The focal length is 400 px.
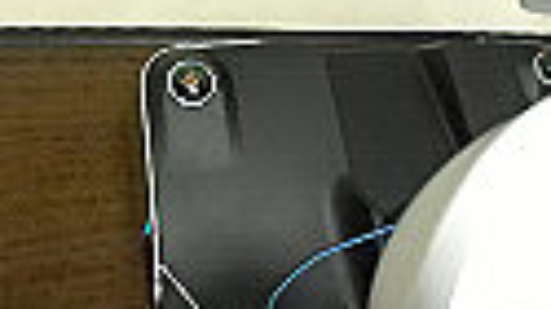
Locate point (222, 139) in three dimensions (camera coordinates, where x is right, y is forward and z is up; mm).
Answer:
(-60, 463, 18)

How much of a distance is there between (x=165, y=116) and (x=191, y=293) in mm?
192

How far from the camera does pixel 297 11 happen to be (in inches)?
29.04

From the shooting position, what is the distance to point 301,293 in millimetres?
420

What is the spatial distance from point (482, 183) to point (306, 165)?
354 millimetres

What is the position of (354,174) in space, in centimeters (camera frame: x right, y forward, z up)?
(10.3, 51.4, -2.6)

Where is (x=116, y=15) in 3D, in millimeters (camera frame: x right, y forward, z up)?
(-264, 683, 233)

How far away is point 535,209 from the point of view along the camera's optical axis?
0.135 metres

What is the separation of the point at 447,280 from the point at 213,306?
327mm

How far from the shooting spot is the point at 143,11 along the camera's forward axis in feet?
2.107

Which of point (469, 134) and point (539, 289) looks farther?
point (469, 134)

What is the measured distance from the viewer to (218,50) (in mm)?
495

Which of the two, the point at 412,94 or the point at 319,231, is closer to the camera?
the point at 319,231

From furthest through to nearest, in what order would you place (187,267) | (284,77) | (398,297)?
1. (284,77)
2. (187,267)
3. (398,297)

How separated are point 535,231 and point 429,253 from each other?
49 mm

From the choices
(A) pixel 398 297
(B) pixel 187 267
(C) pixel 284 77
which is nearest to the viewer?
(A) pixel 398 297

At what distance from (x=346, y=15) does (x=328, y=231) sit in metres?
0.500

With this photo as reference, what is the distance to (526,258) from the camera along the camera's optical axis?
13.5 centimetres

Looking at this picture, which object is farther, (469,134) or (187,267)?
(469,134)

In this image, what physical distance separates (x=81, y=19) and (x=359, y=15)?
513 mm

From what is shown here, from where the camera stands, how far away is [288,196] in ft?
1.489

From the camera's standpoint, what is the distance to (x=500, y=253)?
5.26 inches

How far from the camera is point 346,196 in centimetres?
45.9
